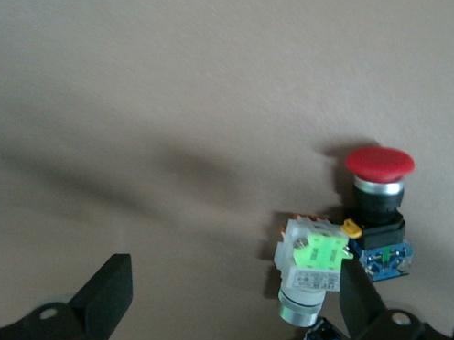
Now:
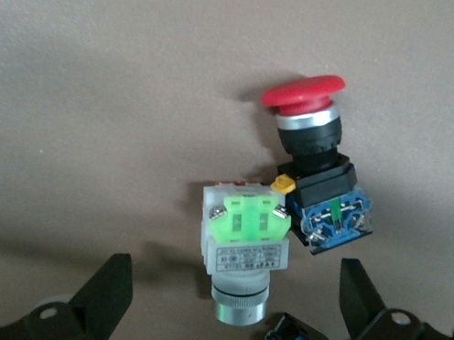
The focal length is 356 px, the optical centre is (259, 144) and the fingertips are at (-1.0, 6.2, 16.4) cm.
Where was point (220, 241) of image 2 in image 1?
[299, 265]
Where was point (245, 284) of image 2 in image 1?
[309, 298]
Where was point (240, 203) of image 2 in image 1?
[319, 240]
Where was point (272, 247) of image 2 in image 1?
[335, 274]
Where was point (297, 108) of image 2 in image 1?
[374, 178]
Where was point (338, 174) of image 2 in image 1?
[393, 229]
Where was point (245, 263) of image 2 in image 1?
[314, 283]
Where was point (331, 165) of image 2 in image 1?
[389, 221]
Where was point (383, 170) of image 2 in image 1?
[428, 229]
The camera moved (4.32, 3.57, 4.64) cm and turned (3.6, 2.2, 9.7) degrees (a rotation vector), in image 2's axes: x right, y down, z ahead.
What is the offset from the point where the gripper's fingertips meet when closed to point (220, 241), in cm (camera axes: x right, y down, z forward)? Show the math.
In image 1: (299, 265)
Lens distortion: small
Without the rotation = (299, 265) rotated by (-3.6, -2.2, -9.7) degrees = (308, 282)
Shift in x = 308 - 220 = 88 px
Pixels from centre = 308 - 259 = 49 px
Depth = (focal length * move right - pixels from centre * move ahead) / shift = (356 * 4.32 - 49 * 4.64) / 88 = (1537.92 - 227.36) / 88 = 1310.56 / 88 = 14.9 cm
Right of the camera = (x - centre x) * depth / focal length = (220 - 259) * 14.9 / 356 = -1.6 cm
Down from the camera = (y - centre y) * depth / focal length = (241 - 144) * 14.9 / 356 = 4.1 cm
From the fingertips = (right, down, depth) - fingertips = (-1.6, 4.1, 14.9) - (-1.0, 6.2, 16.4) = (-0.6, -2.1, -1.5) cm
Between the fingers? no
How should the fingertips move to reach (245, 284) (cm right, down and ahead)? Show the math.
In image 1: (309, 298)
Lens distortion: small
Without the rotation = (309, 298) rotated by (-3.6, -2.2, -9.7) degrees = (324, 314)
Shift in x = 324 - 245 = 79 px
Pixels from centre = 324 - 259 = 65 px
Depth = (focal length * move right - pixels from centre * move ahead) / shift = (356 * 4.32 - 65 * 4.64) / 79 = (1537.92 - 301.6) / 79 = 1236.32 / 79 = 15.6 cm
Right of the camera = (x - centre x) * depth / focal length = (245 - 259) * 15.6 / 356 = -0.6 cm
Down from the camera = (y - centre y) * depth / focal length = (284 - 144) * 15.6 / 356 = 6.1 cm
From the fingertips = (right, down, depth) - fingertips = (-0.6, 6.1, 15.6) - (-1.0, 6.2, 16.4) = (0.4, -0.1, -0.8) cm
Between the fingers? yes
